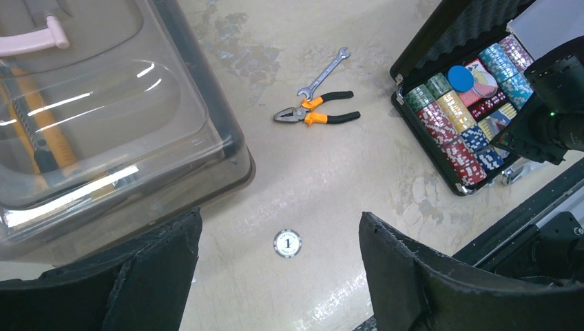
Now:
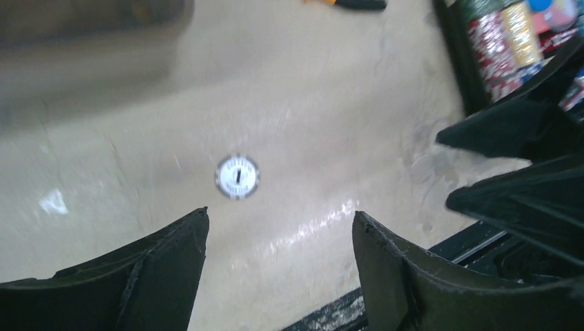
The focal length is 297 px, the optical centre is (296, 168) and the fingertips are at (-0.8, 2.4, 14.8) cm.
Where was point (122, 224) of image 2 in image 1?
[225, 284]
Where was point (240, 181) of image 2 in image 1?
[289, 245]
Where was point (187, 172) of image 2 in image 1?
[257, 245]
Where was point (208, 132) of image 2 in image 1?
[265, 219]
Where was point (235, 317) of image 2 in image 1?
out of view
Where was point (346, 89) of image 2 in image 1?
[345, 173]
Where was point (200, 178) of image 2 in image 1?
[265, 248]
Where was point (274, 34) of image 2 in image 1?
[293, 150]
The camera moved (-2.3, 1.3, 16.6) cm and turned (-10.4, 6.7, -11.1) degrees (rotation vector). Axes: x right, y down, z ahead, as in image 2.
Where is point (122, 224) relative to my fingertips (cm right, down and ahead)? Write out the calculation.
Same point in image 1: (225, 284)
Lens distortion: small
Corrected for the turn = (225, 284) rotated by (10.4, -6.7, 11.1) degrees = (176, 210)
Disparity in x = 176 − 122 = 54 px
Pixels from centre = 176 − 296 = -120 px
Depth = (focal length × move right − pixels from centre × move ahead) ÷ disparity = (297 × (-2.3) − (-120) × 16.6) ÷ 54 = (-683.1 − (-1992)) ÷ 54 = 1308.9 ÷ 54 = 24.2 cm
Right of the camera ≈ -14.3 cm
Down from the camera ≈ 4.7 cm
From the fingertips = (right, down, depth) − fingertips = (-14.3, 4.7, 24.2) − (-0.8, 2.4, 14.8) = (-13.5, 2.3, 9.4) cm
Between the fingers? no
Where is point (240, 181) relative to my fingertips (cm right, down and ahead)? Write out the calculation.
Same point in image 1: (289, 245)
Lens distortion: small
Corrected for the turn = (289, 245) rotated by (10.4, -6.7, 11.1) degrees = (245, 184)
Disparity in x = 245 − 240 = 5 px, too small to triangulate
Depth by eye ≈ 26.8 cm
Right of the camera = (x − centre x) × depth ÷ focal length = (240 − 296) × 26.8 ÷ 297 = -5.1 cm
Down from the camera = (y − centre y) × depth ÷ focal length = (181 − 168) × 26.8 ÷ 297 = 1.2 cm
From the fingertips = (right, down, depth) − fingertips = (-5.1, 1.2, 26.8) − (-0.8, 2.4, 14.8) = (-4.3, -1.2, 12.0) cm
Between the fingers? no
